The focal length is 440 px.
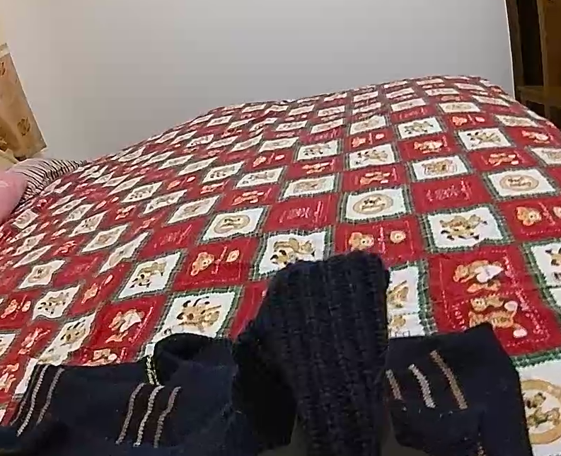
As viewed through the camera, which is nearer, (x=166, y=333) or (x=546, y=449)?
(x=546, y=449)

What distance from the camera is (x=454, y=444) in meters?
0.198

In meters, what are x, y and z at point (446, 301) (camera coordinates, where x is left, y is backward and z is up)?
(-0.139, -0.344, -0.060)

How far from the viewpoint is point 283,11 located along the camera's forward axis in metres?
1.958

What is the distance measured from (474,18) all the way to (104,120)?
1.958 m

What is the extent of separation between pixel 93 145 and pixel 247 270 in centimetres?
200.4

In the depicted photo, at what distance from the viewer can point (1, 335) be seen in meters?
0.548

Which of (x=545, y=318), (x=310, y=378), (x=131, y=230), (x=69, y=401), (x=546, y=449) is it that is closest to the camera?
(x=310, y=378)

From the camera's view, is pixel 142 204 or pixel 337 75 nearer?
pixel 142 204

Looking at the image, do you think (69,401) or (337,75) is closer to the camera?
(69,401)

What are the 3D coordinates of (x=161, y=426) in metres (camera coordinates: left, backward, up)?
(0.088, -0.277, -0.136)

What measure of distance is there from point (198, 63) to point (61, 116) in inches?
30.73

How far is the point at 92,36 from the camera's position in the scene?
194.7 cm

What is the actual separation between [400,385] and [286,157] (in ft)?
2.024

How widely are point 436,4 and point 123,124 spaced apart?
168.6cm

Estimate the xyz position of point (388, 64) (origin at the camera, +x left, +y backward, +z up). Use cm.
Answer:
(-51.1, -204.5, 83.8)

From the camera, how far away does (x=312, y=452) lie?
88mm

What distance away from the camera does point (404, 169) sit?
2.057ft

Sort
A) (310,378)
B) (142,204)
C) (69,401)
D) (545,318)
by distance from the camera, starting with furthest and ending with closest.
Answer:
(142,204) → (69,401) → (545,318) → (310,378)

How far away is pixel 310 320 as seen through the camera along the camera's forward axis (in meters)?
0.128

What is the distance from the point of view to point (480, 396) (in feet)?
0.761

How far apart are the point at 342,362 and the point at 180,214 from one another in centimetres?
61.9

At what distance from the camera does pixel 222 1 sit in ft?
6.340
